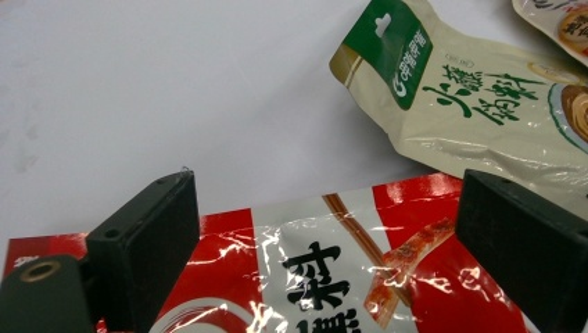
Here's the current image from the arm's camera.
z offset the surface at (513, 22) from the surface at (354, 117) ... 1.6 in
depth offset the surface at (126, 35) relative to the surface at (129, 113) ... 2.3 in
the surface at (212, 136) depth estimate ... 8.1 in
the surface at (56, 21)-the surface at (304, 149) closer to camera ... the surface at (304, 149)
dist the surface at (513, 22) to the surface at (126, 35) ... 14.1 in
